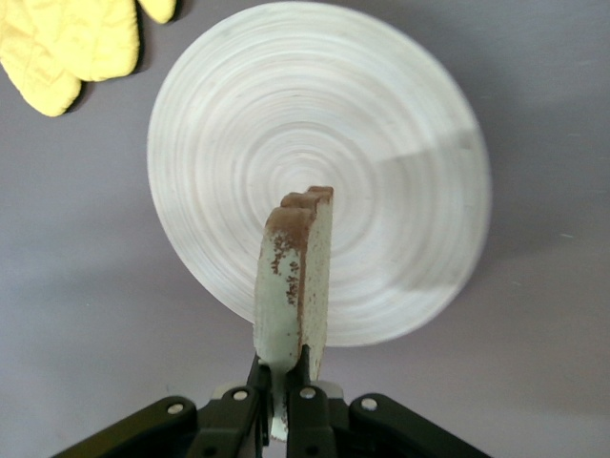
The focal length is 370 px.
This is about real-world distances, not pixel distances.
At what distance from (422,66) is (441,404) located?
0.351m

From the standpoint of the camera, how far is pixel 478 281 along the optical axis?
13.13 inches

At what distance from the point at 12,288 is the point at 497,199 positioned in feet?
2.432

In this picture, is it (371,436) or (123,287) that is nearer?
(371,436)

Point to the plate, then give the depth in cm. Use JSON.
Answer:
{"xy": [400, 125], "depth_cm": 27.5}

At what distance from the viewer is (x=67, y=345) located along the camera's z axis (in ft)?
2.096

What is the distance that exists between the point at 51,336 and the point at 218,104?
0.576 metres

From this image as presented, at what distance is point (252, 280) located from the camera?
0.387 meters

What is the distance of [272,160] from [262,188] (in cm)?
3.0

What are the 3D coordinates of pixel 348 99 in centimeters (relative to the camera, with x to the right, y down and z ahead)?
(3.2, -10.0, 28.3)

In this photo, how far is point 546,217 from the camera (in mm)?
291

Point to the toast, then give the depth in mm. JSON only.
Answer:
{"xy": [294, 286], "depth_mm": 133}

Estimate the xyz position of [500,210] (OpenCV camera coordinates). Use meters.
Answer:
(0.159, -0.017, 0.302)

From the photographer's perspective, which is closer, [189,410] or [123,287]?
[189,410]

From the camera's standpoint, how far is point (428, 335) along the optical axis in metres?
0.376

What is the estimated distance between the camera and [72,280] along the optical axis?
55.1 centimetres

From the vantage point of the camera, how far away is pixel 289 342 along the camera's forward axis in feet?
0.442

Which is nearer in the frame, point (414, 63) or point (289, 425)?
point (289, 425)

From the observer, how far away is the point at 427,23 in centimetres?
26.6
